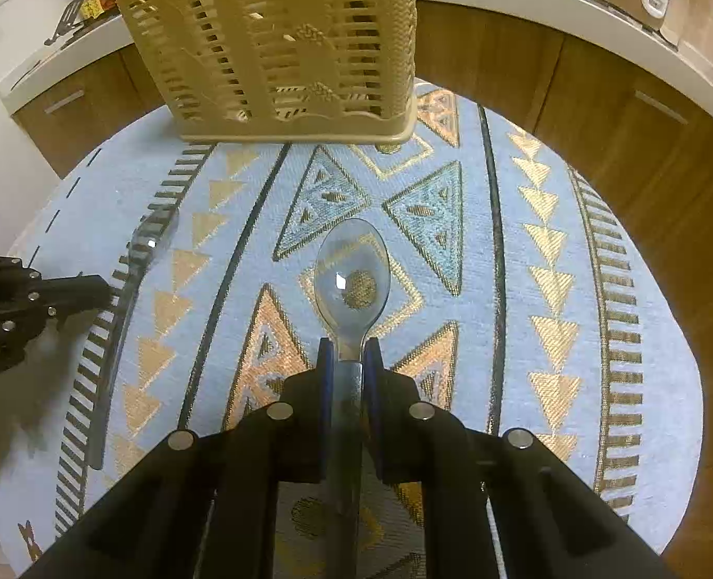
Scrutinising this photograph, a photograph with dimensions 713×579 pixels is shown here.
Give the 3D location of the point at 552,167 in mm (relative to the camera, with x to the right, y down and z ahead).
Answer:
(130, -79, 172)

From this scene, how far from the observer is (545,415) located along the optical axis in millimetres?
114

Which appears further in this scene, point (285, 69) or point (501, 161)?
point (501, 161)

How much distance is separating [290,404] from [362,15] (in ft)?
0.547

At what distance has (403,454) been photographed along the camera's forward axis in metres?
0.070

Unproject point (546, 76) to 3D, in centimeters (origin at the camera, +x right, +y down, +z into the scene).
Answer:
(24.3, -26.4, 28.3)

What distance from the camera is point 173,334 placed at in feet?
0.459

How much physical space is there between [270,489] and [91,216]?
0.253 m

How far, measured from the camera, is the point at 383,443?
0.241 feet

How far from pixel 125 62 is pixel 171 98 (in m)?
0.294

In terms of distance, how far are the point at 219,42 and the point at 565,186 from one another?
22.6 cm

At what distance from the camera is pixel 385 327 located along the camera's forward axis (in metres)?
0.137

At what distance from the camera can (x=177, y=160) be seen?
0.200 m

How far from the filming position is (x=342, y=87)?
0.506ft

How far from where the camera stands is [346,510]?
0.100 meters

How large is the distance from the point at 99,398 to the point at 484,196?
0.796 ft

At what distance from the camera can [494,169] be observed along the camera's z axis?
0.172 meters

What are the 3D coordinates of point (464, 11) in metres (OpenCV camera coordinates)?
(0.121, -0.299, 0.233)

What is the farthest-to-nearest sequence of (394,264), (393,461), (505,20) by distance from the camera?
1. (505,20)
2. (394,264)
3. (393,461)

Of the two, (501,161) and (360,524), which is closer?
(360,524)

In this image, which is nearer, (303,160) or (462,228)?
(462,228)

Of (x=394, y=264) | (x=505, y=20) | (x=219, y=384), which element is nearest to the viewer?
(x=219, y=384)

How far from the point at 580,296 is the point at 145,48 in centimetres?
30.4
